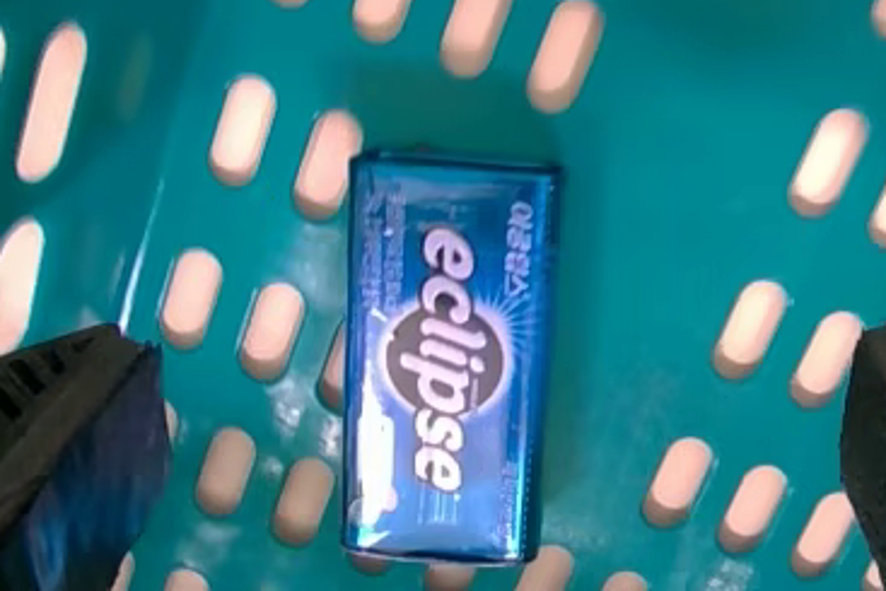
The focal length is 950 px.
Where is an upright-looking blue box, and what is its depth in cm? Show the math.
Pixel: (455, 240)
Edges: (432, 559), (456, 159)
Apparent size = √((456 − 432)² + (559 − 159)²) = 401 px
Actual size ≈ 7.7 cm
Depth = focal length × actual size / apparent size = 950 × 7.7 / 401 = 18.2 cm
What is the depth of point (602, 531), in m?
0.21
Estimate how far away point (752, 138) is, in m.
0.19
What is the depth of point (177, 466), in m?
0.21
